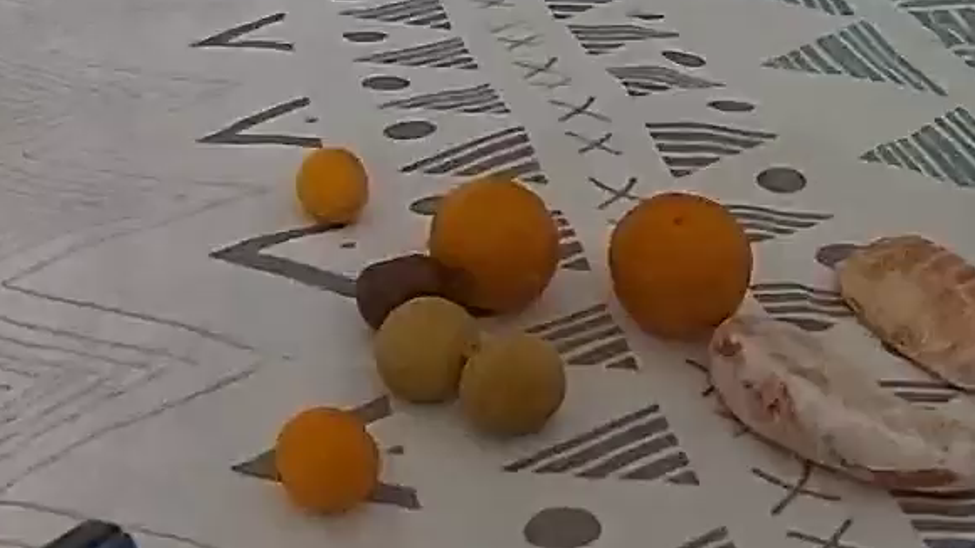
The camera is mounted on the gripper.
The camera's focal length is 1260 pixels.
**Would the tiny orange seen at column 323, row 453 survive a crop that discards the right half of the image?**
yes

**Is it true that the tiny orange seen at column 323, row 453 is anywhere but the left half of the image?**
no

